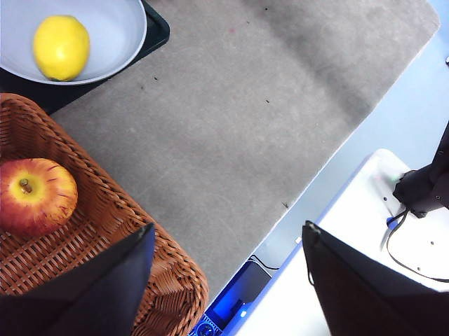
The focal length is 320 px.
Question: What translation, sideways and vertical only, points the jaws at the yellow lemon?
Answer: 18.8 cm to the left, then 7.4 cm up

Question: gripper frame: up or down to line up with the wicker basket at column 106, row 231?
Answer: down

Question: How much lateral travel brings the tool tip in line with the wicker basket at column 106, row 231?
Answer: 13.0 cm to the left

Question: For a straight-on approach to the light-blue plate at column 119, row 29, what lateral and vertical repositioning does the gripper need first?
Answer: 15.4 cm to the left, then 9.8 cm up

